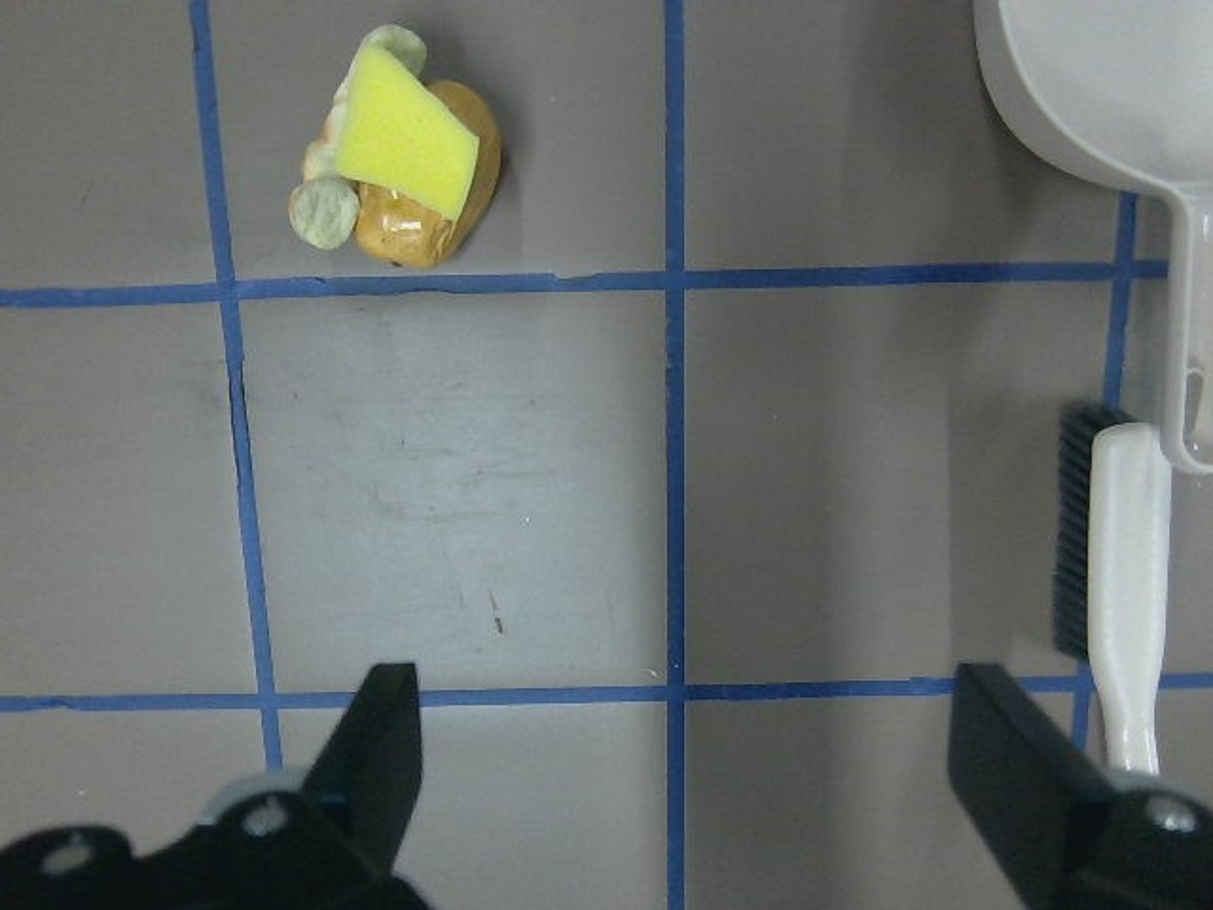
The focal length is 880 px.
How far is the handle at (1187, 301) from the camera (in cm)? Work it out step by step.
Actual size ≈ 12.7 cm
Opposite edges: (1187, 192), (1187, 471)
Size in pixels = 471 - 192 = 279 px
Distance = focal length · actual size / size in pixels = 880 · 12.7 / 279 = 40.1 cm
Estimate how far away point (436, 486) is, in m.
0.48
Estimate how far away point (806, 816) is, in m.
0.51
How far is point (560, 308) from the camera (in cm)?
46.9
